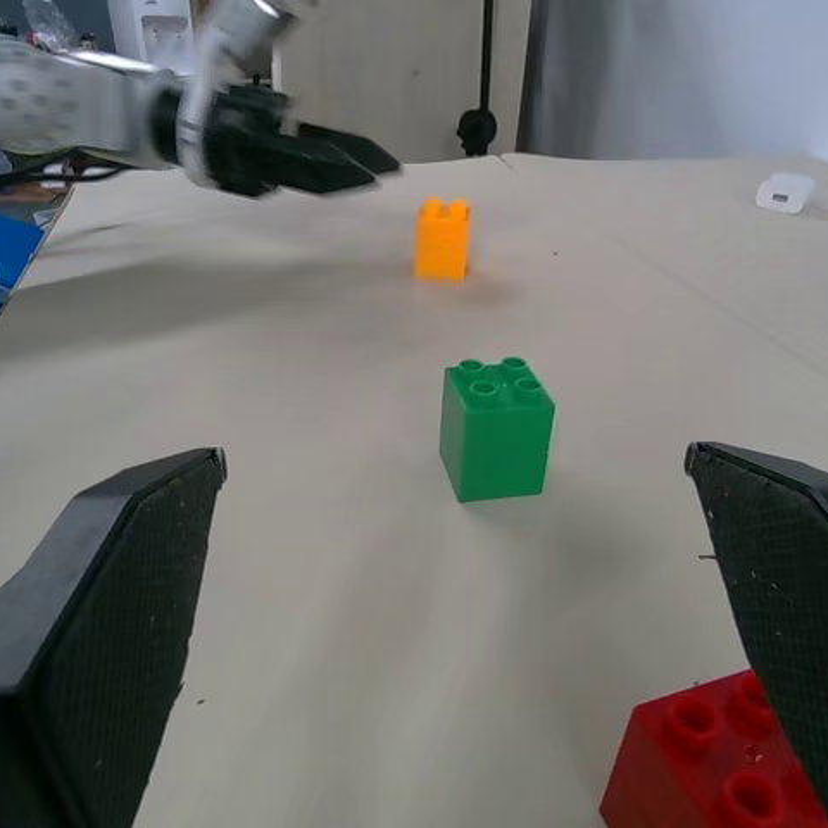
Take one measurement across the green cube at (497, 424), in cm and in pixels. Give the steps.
Physical size ≈ 4.8 cm
Opposite edges: (497, 363), (497, 497)
Apparent size = 497 - 363 = 134 px
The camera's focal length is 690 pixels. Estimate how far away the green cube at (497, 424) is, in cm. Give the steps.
Distance = focal length × physical size / apparent size = 690 × 4.8 / 134 = 24.7 cm
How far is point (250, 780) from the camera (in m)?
0.153
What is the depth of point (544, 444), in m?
0.234
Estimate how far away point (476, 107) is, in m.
1.143
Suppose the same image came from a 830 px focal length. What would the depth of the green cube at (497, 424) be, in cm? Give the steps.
Distance = focal length × physical size / apparent size = 830 × 4.8 / 134 = 29.7 cm
